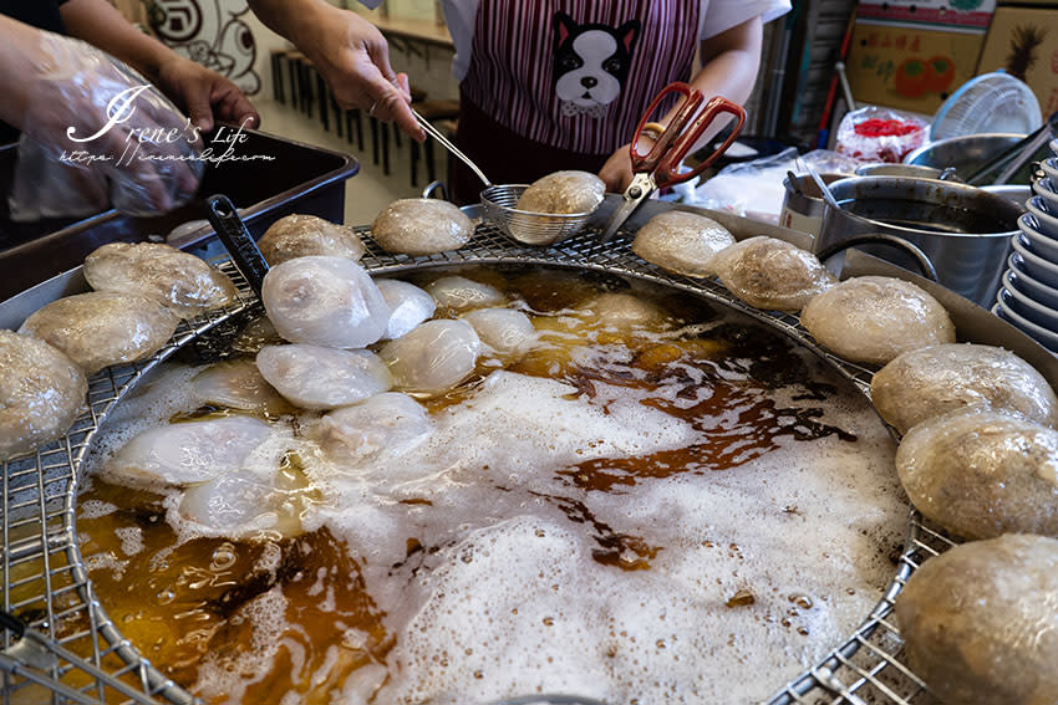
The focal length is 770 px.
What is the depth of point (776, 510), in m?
0.45
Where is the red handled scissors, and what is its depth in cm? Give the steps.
Pixel: (672, 148)
Edges: (599, 240), (716, 96)
Size in pixels = √((716 − 599)² + (240 − 96)²) = 186 px
Actual size ≈ 16.4 cm
Distance = focal length × actual size ÷ size in pixels = 770 × 16.4 ÷ 186 = 67.9 cm
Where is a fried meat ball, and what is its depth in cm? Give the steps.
Pixel: (103, 327)
Edges: (19, 328), (176, 327)
Size in pixels = √((176 − 19)² + (328 − 327)²) = 157 px
Actual size ≈ 10.4 cm
Distance = focal length × actual size ÷ size in pixels = 770 × 10.4 ÷ 157 = 51.0 cm
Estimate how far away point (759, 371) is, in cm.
56.5
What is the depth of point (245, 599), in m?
0.40
